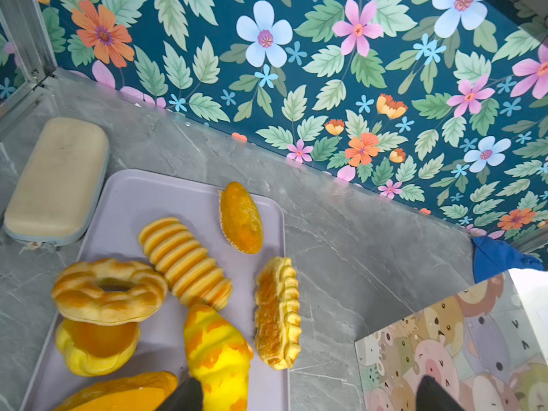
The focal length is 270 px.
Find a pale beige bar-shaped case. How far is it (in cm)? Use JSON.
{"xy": [48, 213], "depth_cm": 31.0}
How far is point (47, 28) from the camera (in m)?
0.438
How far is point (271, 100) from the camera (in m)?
0.513
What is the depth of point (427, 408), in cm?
8.5
